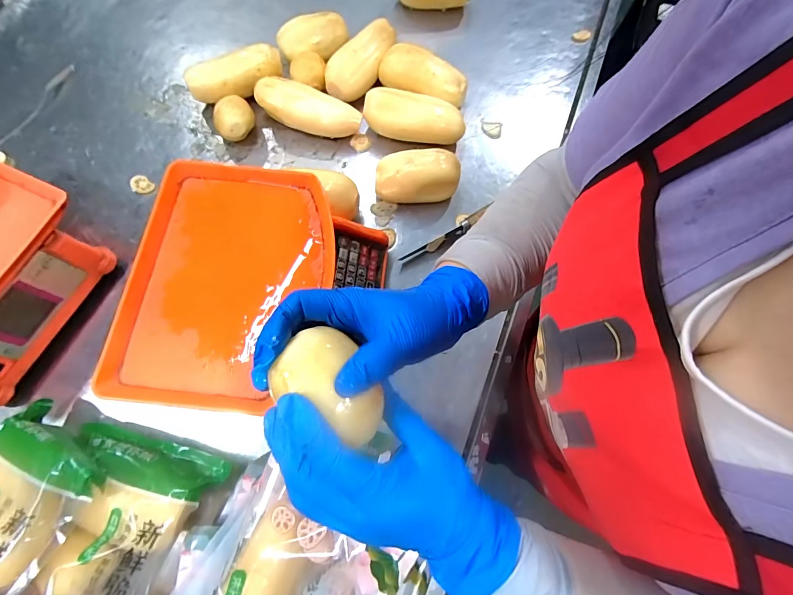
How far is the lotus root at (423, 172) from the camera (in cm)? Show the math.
Endpoints: (375, 177), (460, 175)
Real size ≈ 13.1 cm
Size in pixels = √((460 - 375)² + (177 - 175)²) = 85 px
Focal length ≈ 370 px
Distance from the camera = focal length × real size / size in pixels = 370 × 13.1 / 85 = 57.0 cm
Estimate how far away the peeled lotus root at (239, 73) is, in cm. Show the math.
Endpoints: (189, 91), (281, 59)
Real size ≈ 16.2 cm
Size in pixels = √((281 - 189)² + (91 - 59)²) = 97 px
Distance from the camera = focal length × real size / size in pixels = 370 × 16.2 / 97 = 61.8 cm
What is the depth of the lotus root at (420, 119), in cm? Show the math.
Endpoints: (363, 106), (465, 128)
Real size ≈ 17.2 cm
Size in pixels = √((465 - 363)² + (128 - 106)²) = 104 px
Distance from the camera = focal length × real size / size in pixels = 370 × 17.2 / 104 = 61.2 cm
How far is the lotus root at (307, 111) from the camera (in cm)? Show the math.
Endpoints: (254, 87), (357, 132)
Real size ≈ 18.3 cm
Size in pixels = √((357 - 254)² + (132 - 87)²) = 112 px
Distance from the camera = focal length × real size / size in pixels = 370 × 18.3 / 112 = 60.5 cm
